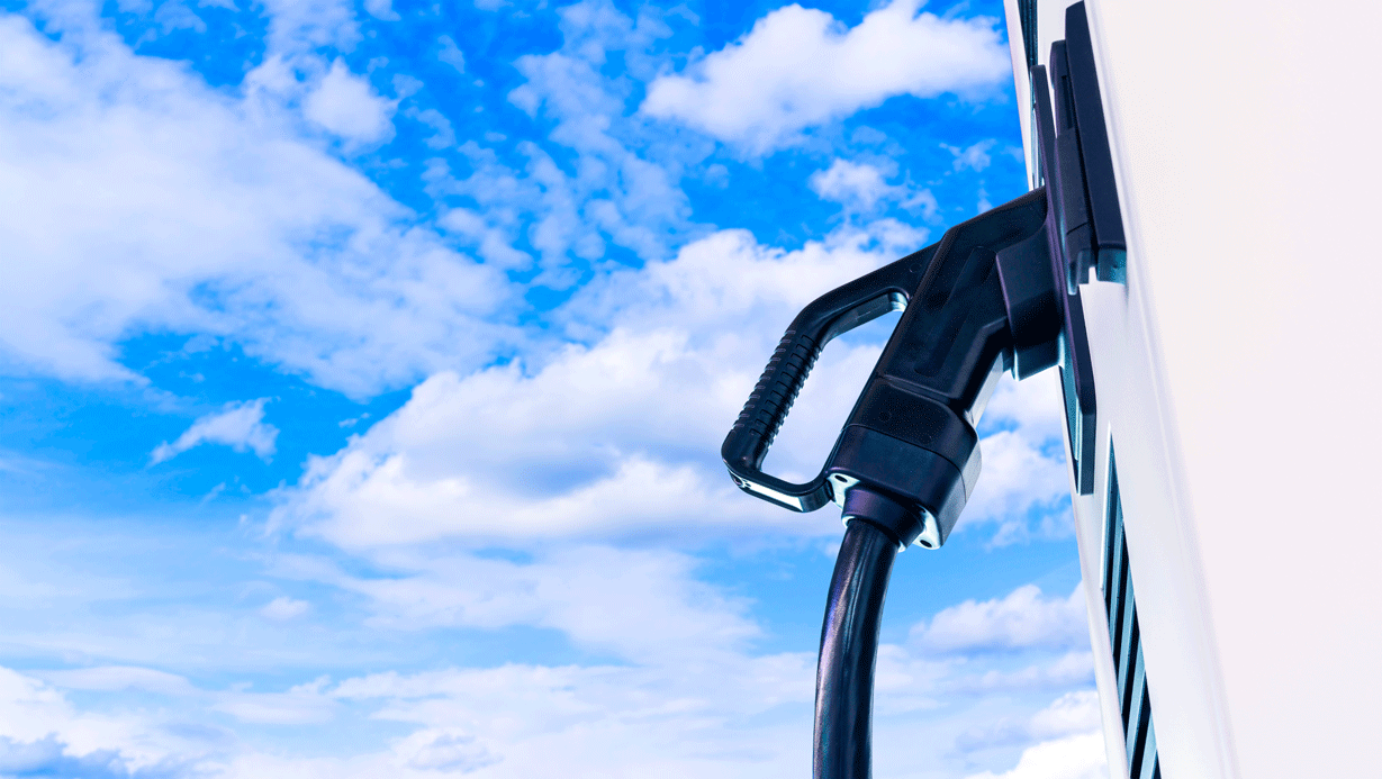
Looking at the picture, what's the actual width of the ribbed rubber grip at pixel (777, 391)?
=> That'd be about 3.0 cm.
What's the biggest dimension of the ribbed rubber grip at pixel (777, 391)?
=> Roughly 10.0 cm at its longest.
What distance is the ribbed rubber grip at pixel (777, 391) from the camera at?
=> Maybe 93.1 cm.
